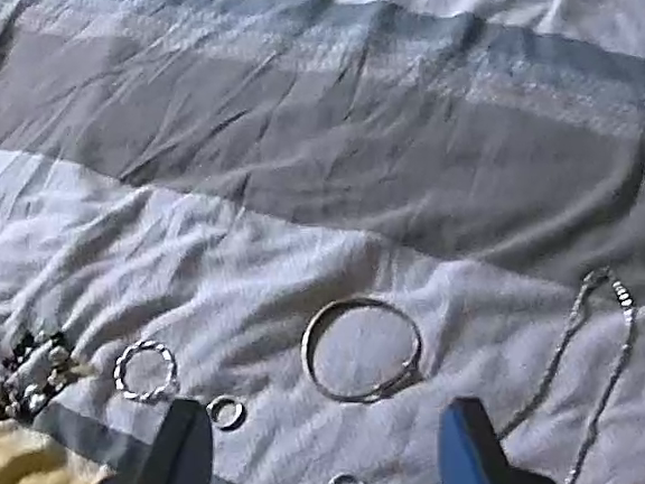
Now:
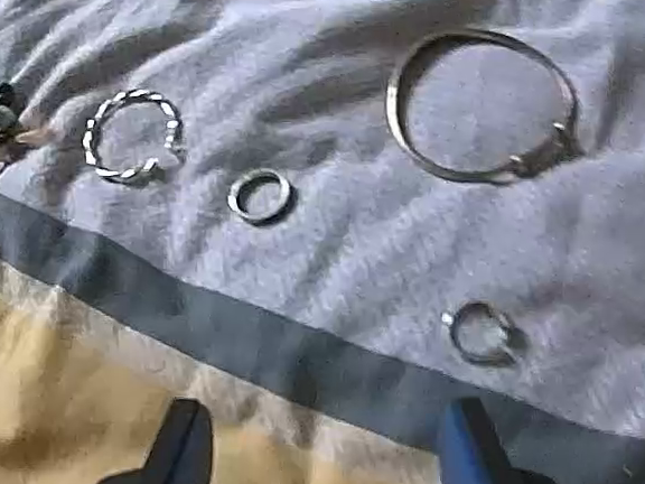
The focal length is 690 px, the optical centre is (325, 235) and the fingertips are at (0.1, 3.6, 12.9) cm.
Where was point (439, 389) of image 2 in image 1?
out of view
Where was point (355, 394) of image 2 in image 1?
out of view
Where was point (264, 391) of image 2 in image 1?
out of view
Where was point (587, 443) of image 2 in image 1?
out of view
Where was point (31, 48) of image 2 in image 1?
[74, 303]
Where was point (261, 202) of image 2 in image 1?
[225, 416]
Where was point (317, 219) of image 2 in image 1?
[257, 427]
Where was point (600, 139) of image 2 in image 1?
[435, 368]
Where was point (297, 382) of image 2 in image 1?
out of view
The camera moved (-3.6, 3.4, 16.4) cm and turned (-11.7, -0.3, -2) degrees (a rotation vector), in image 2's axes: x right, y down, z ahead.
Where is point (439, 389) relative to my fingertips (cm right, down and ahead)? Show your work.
Same point in image 1: out of view, so can't triangulate
Estimated depth ≈ 19.9 cm
Right of the camera ≈ 3.4 cm
Down from the camera ≈ 4.6 cm
Offset = (right, down, depth) - fingertips = (3.4, 4.6, 19.9) - (0.1, 3.6, 12.9) = (3.3, 1.0, 7.0) cm
If I closed now, would that point be between the fingertips? no
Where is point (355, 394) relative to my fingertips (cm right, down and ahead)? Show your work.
Same point in image 1: out of view, so can't triangulate
Estimated depth ≈ 20.3 cm
Right of the camera = (x - centre x) · depth / focal length = (355 - 325) · 20.3 / 690 = 0.9 cm
Down from the camera = (y - centre y) · depth / focal length = (394 - 235) · 20.3 / 690 = 4.7 cm
Offset = (right, down, depth) - fingertips = (0.9, 4.7, 20.3) - (0.1, 3.6, 12.9) = (0.8, 1.1, 7.4) cm
If I closed now, would that point be between the fingertips? no
